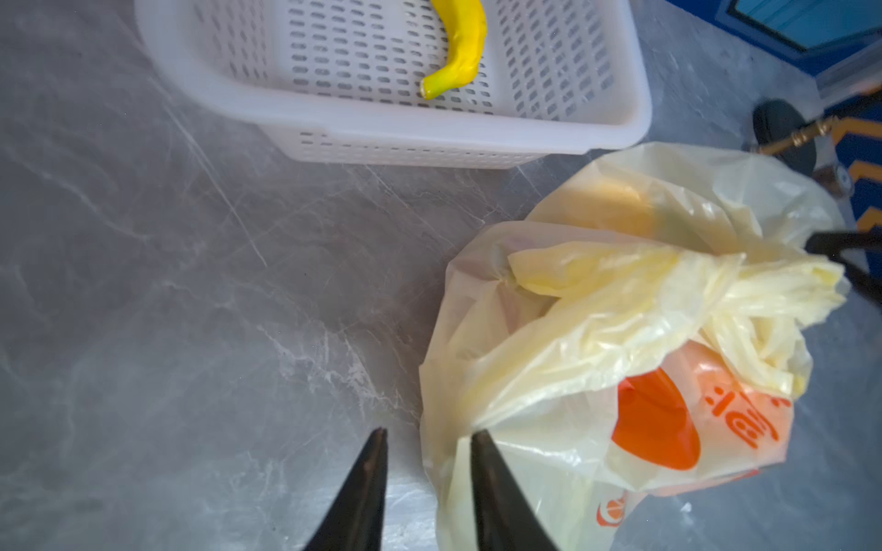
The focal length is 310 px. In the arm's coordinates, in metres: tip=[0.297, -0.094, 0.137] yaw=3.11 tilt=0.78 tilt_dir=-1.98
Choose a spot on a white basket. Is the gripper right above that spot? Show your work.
White basket: at (313, 70)
Going straight down, the gripper lands at: (369, 395)
Gap right in the picture ≈ -0.053 m
Gap up in the picture ≈ 0.223 m
Picture right, in the arm's axes = (cos(yaw), sin(yaw)) = (cos(3.11), sin(3.11)) = (-1.000, 0.032)
Picture up, in the arm's axes = (-sin(yaw), cos(yaw)) = (-0.032, -1.000)
Move = gap right × picture right + gap up × picture up = -0.053 × (-1.000, 0.032) + 0.223 × (-0.032, -1.000) = (0.046, -0.225) m
Target = tip + move = (0.297, -0.094) + (0.046, -0.225) = (0.343, -0.319) m
Distance to move = √(0.046² + (-0.225)²) = 0.230 m
Lined up (within 0.02 m)? 0.230 ≥ 0.02, so no
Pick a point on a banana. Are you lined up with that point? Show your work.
Banana: at (463, 18)
Going straight down, the gripper lands at: (369, 395)
Gap right in the picture ≈ 0.060 m
Gap up in the picture ≈ 0.280 m
Picture right, in the arm's axes = (cos(yaw), sin(yaw)) = (cos(3.11), sin(3.11)) = (-1.000, 0.032)
Picture up, in the arm's axes = (-sin(yaw), cos(yaw)) = (-0.032, -1.000)
Move = gap right × picture right + gap up × picture up = 0.060 × (-1.000, 0.032) + 0.280 × (-0.032, -1.000) = (-0.069, -0.278) m
Target = tip + move = (0.297, -0.094) + (-0.069, -0.278) = (0.228, -0.372) m
Distance to move = √((-0.069)² + (-0.278)²) = 0.286 m
Lined up (within 0.02 m)? 0.286 ≥ 0.02, so no
